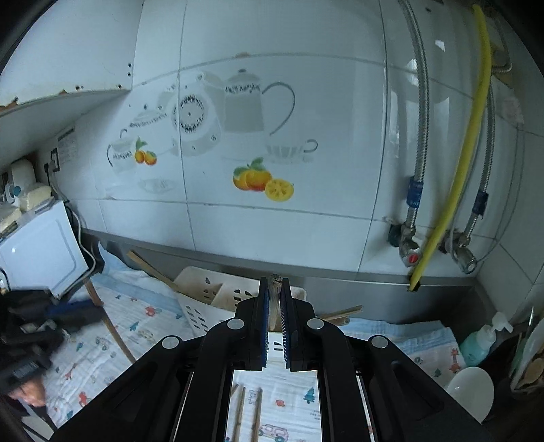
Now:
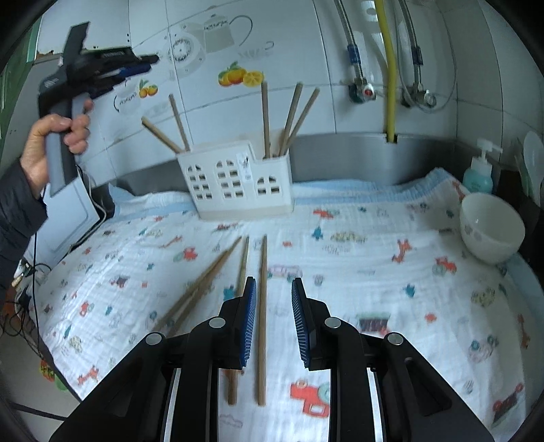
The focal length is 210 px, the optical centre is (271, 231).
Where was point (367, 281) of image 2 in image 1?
out of view
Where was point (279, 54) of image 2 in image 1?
[321, 164]
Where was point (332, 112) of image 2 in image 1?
[361, 250]
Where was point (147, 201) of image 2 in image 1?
[139, 280]
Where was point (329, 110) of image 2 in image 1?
[359, 248]
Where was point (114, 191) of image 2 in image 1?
[104, 253]
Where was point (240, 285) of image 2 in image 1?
[235, 438]
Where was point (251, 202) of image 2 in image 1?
hidden
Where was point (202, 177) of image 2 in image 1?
[202, 319]
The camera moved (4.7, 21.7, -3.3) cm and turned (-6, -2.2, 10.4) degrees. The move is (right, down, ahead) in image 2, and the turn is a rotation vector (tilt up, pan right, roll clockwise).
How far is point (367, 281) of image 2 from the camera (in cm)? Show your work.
Match in image 1: out of view, so can't triangulate
Depth ≈ 22.3 cm
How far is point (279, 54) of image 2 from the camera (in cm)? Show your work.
Match in image 1: (321, 164)
Lens distortion: too large to triangulate
Depth ≈ 31.2 cm
